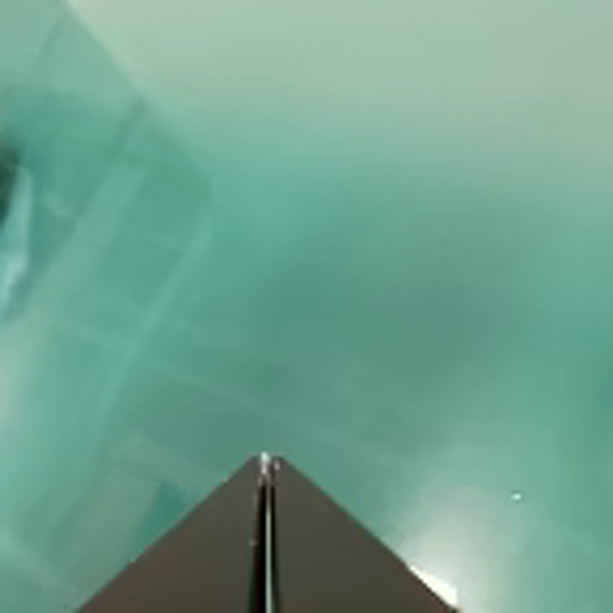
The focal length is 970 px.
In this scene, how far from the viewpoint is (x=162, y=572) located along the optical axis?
11.8 cm

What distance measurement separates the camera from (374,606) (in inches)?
4.43

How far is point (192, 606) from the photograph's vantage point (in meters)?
0.110

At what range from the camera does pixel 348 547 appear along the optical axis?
13.0 centimetres

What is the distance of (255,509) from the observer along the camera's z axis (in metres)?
0.143

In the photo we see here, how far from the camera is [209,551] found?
126 millimetres

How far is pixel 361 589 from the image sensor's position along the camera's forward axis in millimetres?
117
